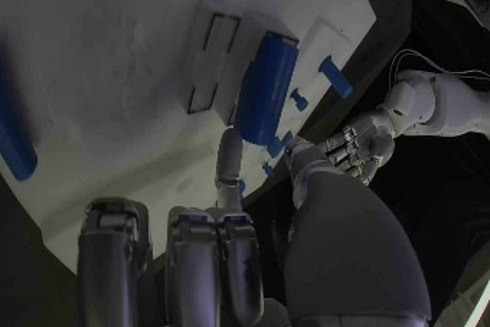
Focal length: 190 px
Let's figure out how wide the blue block @ [267, 88] is. I need it in centimetres.
approx. 3.0cm
Estimate the camera's range to the blue block @ [267, 88]. I need it in centimetres.
approx. 11.5cm
